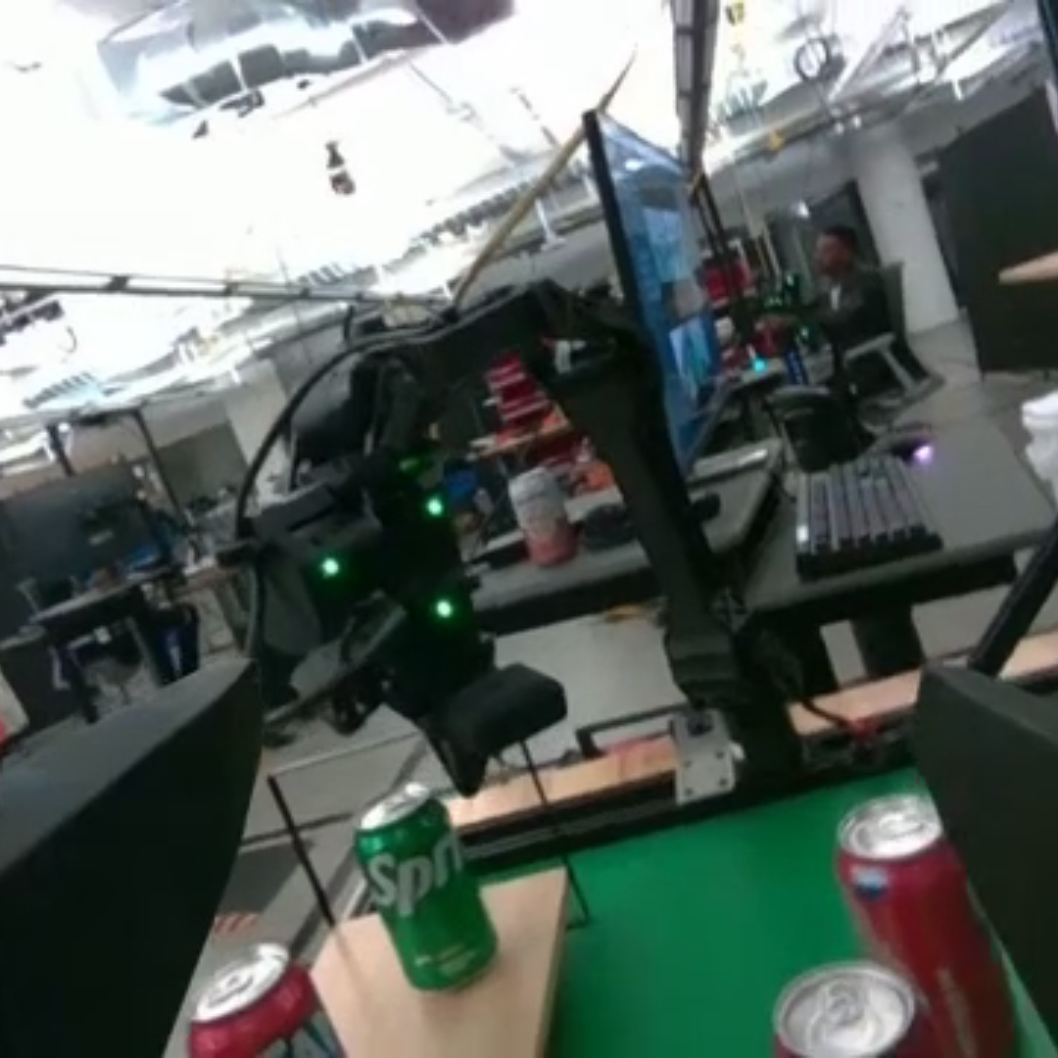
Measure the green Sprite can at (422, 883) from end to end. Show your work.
Real size ≈ 13.0 cm
Opposite edges: (387, 798), (463, 983)
Size in the image = √((463 − 387)² + (983 − 798)²) = 200 px
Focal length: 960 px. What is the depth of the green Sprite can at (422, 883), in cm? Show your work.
Depth = focal length × real size ÷ size in the image = 960 × 13.0 ÷ 200 = 62.4 cm
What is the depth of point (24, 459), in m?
4.930
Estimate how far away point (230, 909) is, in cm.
297.3
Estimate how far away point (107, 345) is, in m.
4.839
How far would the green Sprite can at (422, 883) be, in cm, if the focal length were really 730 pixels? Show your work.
Depth = focal length × real size ÷ size in the image = 730 × 13.0 ÷ 200 = 47.5 cm
